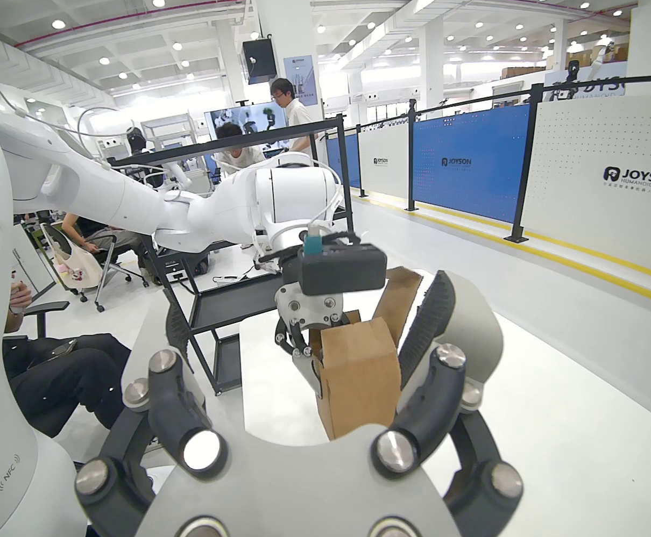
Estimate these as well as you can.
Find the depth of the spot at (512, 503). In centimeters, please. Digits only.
6.0

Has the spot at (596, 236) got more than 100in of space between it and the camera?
no

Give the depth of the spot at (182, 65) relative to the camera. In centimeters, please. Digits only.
418.0

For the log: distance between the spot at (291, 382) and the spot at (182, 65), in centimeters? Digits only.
580.7

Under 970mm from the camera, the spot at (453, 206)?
no

